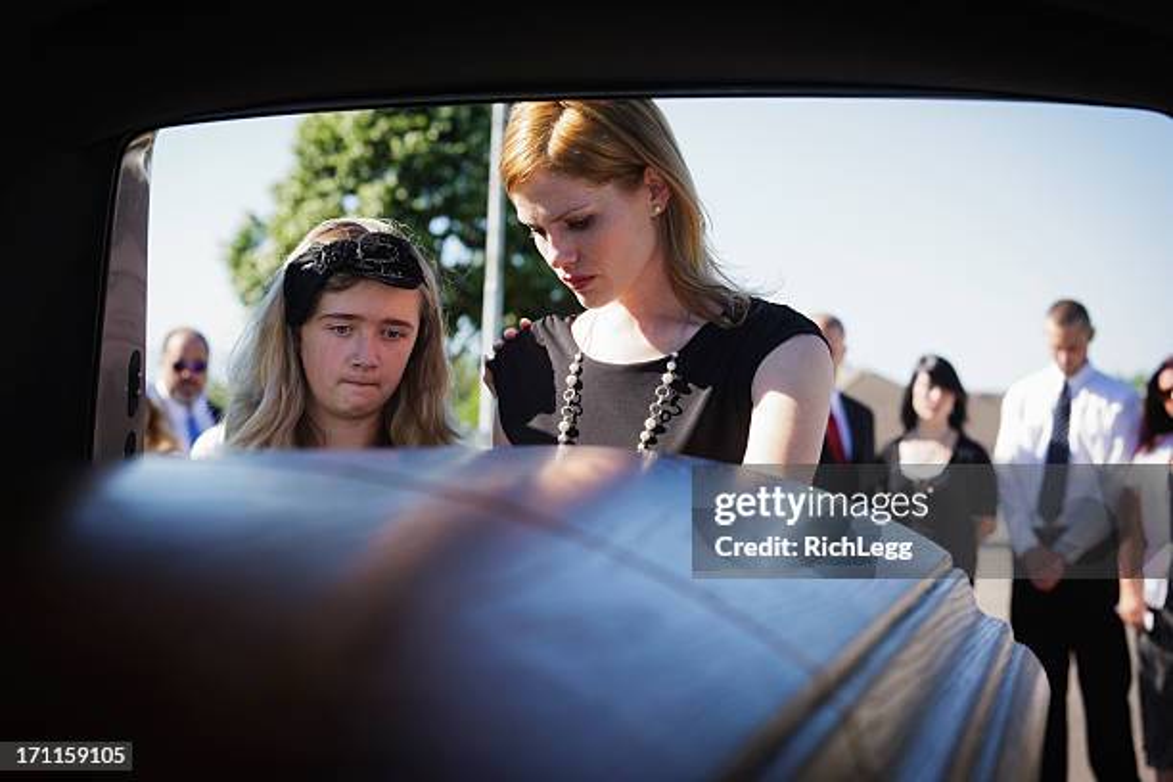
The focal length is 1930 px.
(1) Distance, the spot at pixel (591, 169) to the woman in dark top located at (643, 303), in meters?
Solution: 0.18 meters
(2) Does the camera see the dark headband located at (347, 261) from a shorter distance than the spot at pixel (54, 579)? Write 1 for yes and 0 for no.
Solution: 0
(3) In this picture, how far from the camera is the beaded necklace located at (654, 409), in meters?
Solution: 2.06 meters
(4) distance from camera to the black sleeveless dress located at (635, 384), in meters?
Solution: 2.10 meters
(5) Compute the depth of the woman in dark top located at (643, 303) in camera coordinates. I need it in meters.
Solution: 2.17 meters
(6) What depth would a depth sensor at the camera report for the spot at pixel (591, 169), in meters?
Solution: 2.07 meters
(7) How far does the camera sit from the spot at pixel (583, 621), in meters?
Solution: 1.23 meters
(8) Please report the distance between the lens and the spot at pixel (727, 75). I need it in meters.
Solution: 1.66 meters
